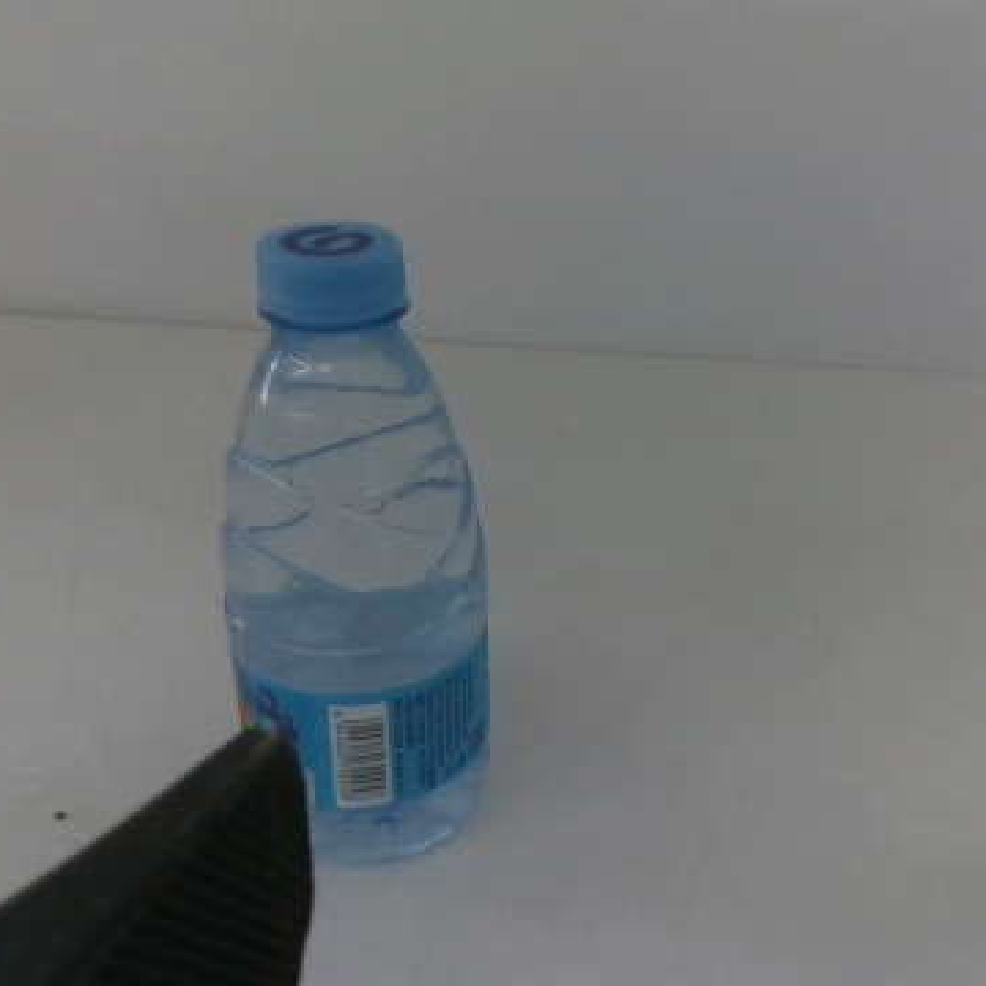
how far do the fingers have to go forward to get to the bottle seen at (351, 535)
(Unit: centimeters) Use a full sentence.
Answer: The forward offset of the bottle seen at (351, 535) from the gripper's fingertips along the gripper's axis is 16.6 centimeters.
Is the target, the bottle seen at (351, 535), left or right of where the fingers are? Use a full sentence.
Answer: With respect to the fingers, the bottle seen at (351, 535) is located on the left.
